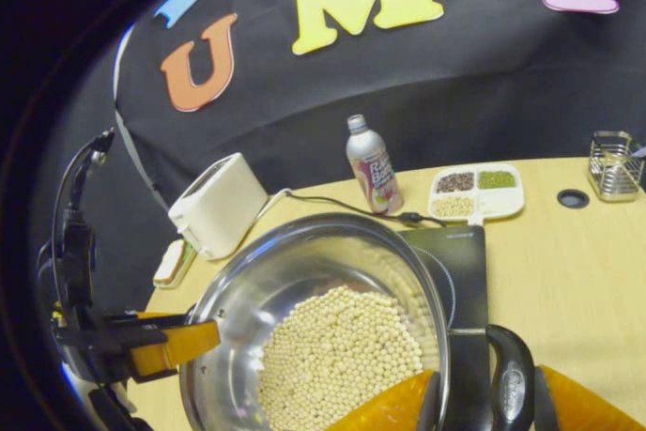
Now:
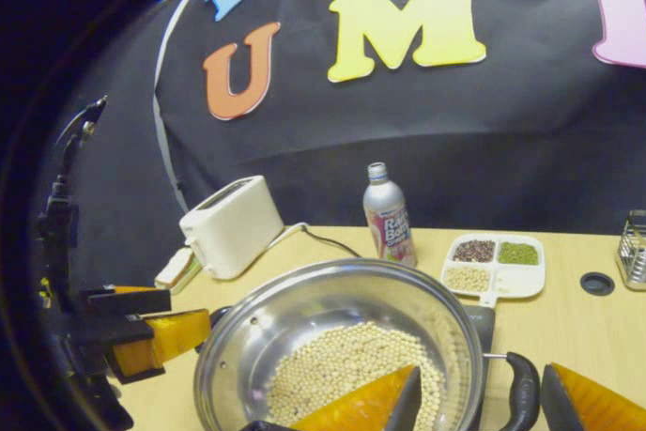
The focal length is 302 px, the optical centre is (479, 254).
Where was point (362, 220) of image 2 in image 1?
[347, 169]
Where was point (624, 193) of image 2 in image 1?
[588, 120]
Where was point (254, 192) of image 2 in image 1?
[235, 169]
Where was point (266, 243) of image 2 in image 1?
[254, 215]
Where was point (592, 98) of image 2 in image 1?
[546, 40]
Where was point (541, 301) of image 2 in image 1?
[523, 218]
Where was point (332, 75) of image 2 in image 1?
[297, 48]
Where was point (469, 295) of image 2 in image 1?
[457, 220]
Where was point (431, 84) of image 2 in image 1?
[394, 42]
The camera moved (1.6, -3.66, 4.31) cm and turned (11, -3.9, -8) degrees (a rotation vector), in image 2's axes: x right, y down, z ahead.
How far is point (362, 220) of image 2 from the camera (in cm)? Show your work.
Same point in image 1: (347, 169)
Lens distortion: too large to triangulate
Depth ≈ 70.1 cm
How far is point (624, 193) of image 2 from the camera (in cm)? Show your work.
Same point in image 1: (588, 120)
Lens distortion: too large to triangulate
Depth ≈ 57.9 cm
